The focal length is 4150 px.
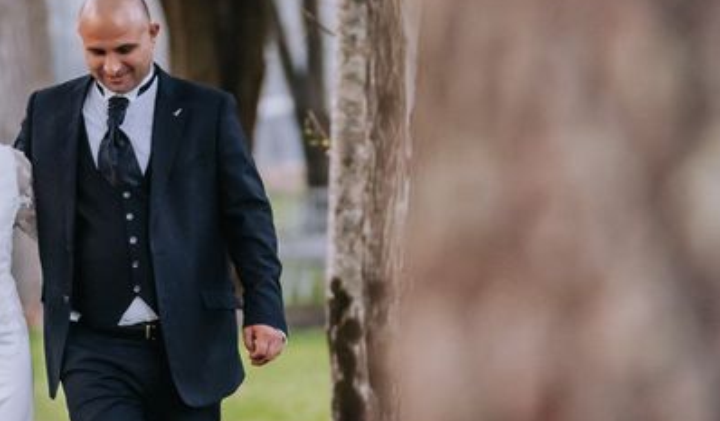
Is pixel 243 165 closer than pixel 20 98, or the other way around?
pixel 243 165

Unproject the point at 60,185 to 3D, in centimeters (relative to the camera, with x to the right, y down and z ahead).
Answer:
(-95, -8, 1318)

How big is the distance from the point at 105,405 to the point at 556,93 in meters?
9.18

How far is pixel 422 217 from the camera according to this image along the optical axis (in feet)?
12.7

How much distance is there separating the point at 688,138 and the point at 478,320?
0.32 meters

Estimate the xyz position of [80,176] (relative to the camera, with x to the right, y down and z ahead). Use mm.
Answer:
(-893, -110, 13247)

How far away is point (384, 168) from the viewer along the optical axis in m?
18.0

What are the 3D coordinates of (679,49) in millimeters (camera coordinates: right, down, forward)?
(267, -135, 3481)

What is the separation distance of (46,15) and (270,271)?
2990 centimetres

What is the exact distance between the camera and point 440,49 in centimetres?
395

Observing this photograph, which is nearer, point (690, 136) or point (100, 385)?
point (690, 136)

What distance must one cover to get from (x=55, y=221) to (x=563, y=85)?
960 centimetres

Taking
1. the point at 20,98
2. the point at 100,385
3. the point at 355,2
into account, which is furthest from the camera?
the point at 20,98

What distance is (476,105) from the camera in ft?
12.3

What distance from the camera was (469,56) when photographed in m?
3.80

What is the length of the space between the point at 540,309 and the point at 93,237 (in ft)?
31.1

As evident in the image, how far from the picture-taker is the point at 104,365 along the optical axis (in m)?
12.8

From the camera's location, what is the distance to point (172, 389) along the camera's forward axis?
1289cm

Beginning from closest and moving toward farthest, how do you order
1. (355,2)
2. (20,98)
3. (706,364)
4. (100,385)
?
(706,364) → (100,385) → (355,2) → (20,98)

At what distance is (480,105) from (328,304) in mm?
15288

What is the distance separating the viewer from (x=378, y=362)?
18937mm

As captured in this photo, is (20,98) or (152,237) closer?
(152,237)

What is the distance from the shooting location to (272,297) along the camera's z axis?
43.0 ft
